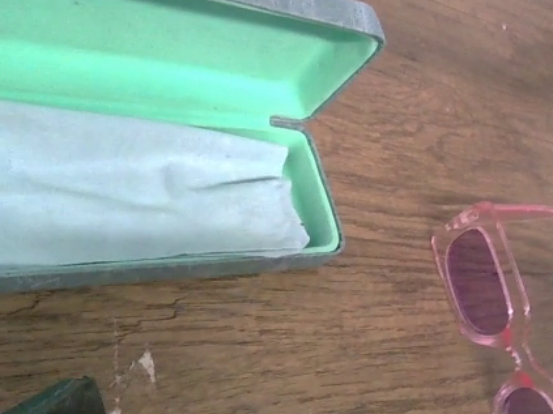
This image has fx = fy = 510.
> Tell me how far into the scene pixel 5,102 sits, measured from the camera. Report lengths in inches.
7.3 inches
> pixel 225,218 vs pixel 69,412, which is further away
Pixel 225,218
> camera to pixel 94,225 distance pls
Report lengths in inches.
7.6 inches
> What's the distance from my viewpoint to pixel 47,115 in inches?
7.6 inches
